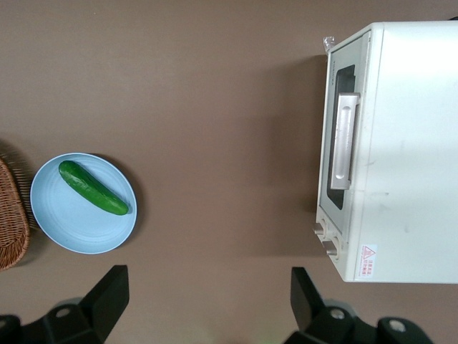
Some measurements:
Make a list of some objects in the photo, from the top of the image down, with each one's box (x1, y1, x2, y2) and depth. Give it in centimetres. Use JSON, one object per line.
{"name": "white toaster oven", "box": [314, 21, 458, 283], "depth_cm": 37.5}
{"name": "light blue plate", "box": [31, 153, 137, 254], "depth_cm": 60.6}
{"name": "brown wicker basket", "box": [0, 158, 30, 271], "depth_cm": 59.2}
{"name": "green cucumber", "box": [59, 161, 129, 216], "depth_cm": 54.6}

